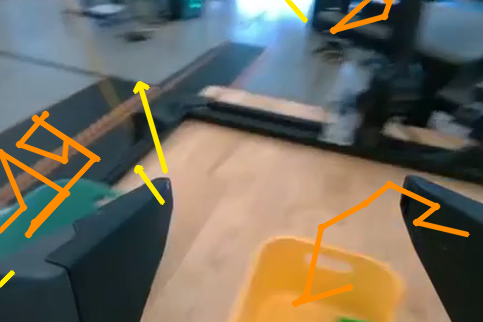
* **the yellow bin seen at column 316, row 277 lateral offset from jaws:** 58 mm right.
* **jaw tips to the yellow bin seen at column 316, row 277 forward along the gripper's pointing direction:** 214 mm.
